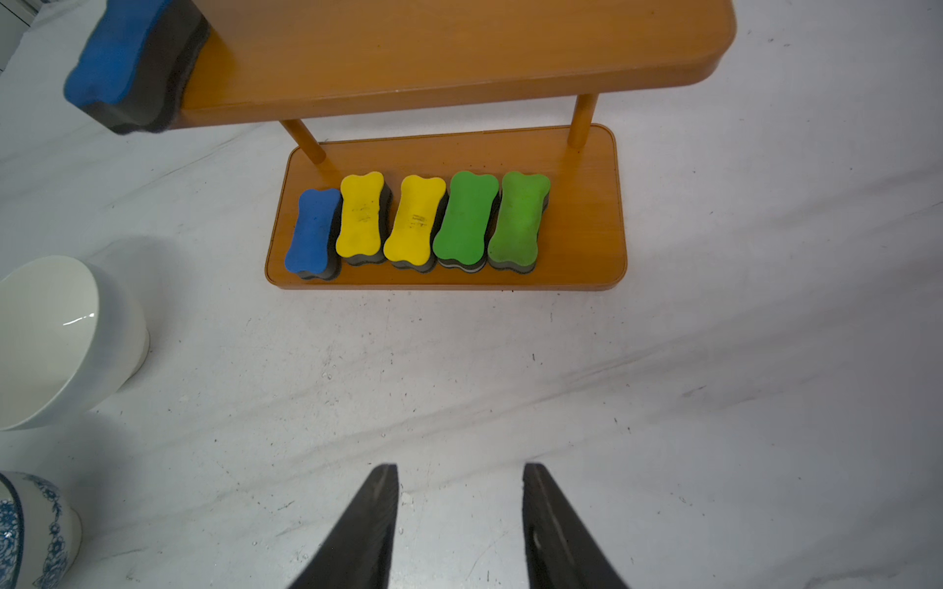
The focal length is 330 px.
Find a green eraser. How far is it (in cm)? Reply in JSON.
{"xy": [473, 191], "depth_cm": 25.8}
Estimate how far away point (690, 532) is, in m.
0.203
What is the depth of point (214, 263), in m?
0.310
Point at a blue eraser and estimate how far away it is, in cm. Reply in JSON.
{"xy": [312, 260], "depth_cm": 26.3}
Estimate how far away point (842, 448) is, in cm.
20.5
